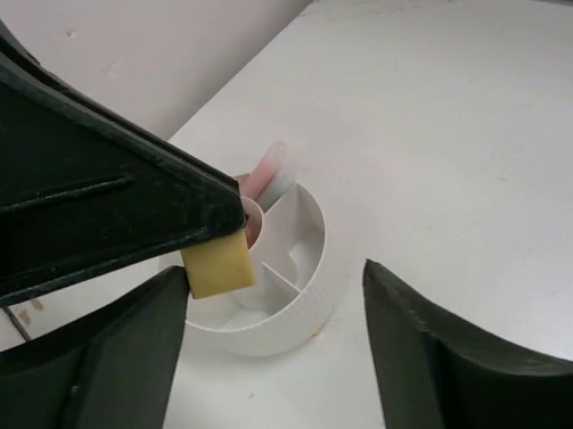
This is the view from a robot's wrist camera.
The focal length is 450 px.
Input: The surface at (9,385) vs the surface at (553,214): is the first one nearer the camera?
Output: Yes.
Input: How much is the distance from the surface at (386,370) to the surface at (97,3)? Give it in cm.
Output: 52.7 cm.
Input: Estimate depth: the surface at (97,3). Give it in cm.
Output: 49.9 cm.
